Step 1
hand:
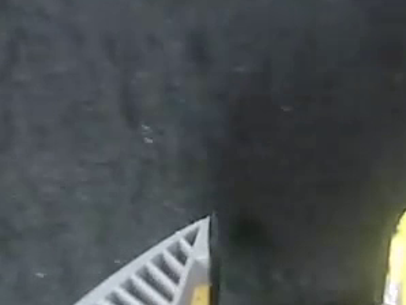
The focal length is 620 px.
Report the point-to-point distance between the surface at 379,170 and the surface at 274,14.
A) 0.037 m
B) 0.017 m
A) 0.037 m
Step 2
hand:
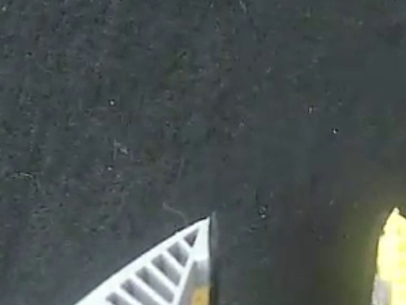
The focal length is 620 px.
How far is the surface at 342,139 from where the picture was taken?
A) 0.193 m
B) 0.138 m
A) 0.193 m
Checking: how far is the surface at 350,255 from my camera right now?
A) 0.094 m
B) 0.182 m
B) 0.182 m
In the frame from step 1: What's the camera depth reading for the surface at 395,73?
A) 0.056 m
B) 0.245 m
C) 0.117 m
C) 0.117 m
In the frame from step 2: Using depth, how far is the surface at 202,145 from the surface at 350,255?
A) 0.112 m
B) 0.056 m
B) 0.056 m
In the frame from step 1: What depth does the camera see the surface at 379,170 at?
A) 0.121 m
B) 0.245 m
A) 0.121 m
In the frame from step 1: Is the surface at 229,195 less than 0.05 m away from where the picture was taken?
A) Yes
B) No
B) No
